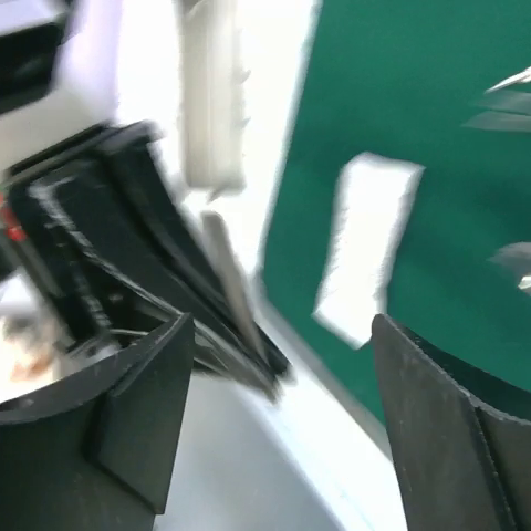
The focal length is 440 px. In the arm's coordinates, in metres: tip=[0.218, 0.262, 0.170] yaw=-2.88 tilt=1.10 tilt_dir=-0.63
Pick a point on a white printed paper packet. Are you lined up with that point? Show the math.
White printed paper packet: at (377, 187)
Spot straight below the gripper: (496, 286)
Gap right in the picture ≈ -0.084 m
Gap up in the picture ≈ 0.060 m
Picture right, in the arm's axes = (cos(yaw), sin(yaw)) = (cos(-2.88), sin(-2.88)) = (-0.966, -0.259)
Picture up, in the arm's axes = (-sin(yaw), cos(yaw)) = (0.259, -0.966)
Move = gap right × picture right + gap up × picture up = -0.084 × (-0.966, -0.259) + 0.060 × (0.259, -0.966) = (0.097, -0.036) m
Target = tip + move = (0.218, 0.262) + (0.097, -0.036) = (0.315, 0.226) m
Length of the move = √(0.097² + (-0.036)²) = 0.103 m
Lined up (within 0.02 m)? 0.103 ≥ 0.02, so no
